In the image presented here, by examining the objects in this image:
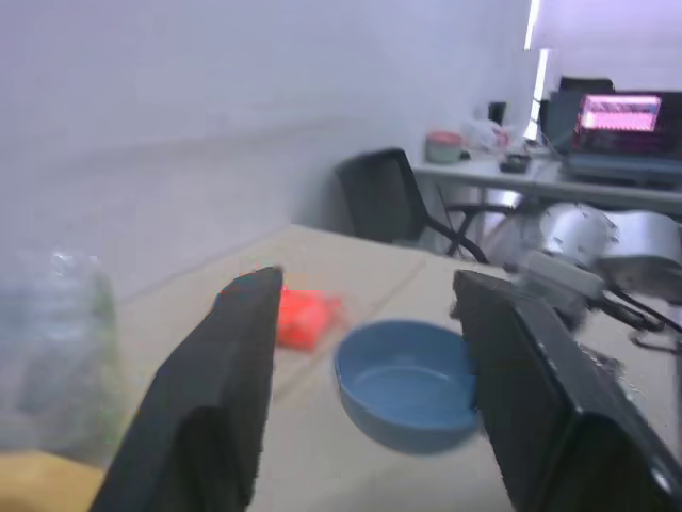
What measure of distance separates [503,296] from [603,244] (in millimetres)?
294

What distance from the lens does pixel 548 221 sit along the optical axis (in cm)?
33.7

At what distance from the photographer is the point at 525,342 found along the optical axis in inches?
2.66

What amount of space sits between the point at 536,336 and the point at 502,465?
2.6cm

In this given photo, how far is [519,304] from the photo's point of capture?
0.242 ft

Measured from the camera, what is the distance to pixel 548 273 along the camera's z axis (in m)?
0.292

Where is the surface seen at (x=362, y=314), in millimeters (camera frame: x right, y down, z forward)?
(37, 91, 661)

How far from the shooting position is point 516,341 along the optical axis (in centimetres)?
7.0

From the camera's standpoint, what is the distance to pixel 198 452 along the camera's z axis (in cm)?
6.2

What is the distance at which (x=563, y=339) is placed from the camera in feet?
0.226

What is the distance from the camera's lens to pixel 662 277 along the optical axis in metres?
0.309

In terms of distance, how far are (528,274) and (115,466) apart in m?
0.293

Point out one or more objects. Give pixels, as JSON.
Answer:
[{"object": "screen", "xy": [618, 113]}]

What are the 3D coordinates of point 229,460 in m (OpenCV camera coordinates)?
(-0.017, 0.032, 0.066)
